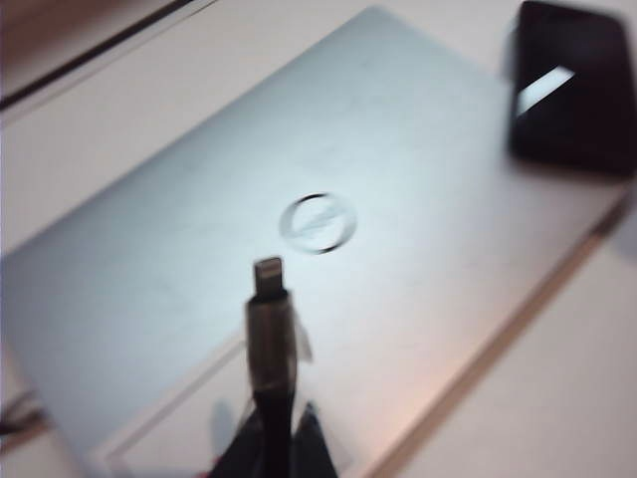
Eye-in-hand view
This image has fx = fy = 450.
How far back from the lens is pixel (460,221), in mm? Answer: 260 millimetres.
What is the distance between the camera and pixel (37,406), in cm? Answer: It's 22.5 centimetres away.
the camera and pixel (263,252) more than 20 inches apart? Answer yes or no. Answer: No
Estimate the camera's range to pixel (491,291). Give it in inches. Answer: It's roughly 9.5 inches from the lens.
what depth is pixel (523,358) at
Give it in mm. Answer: 241 millimetres.
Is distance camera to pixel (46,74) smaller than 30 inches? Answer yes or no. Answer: Yes
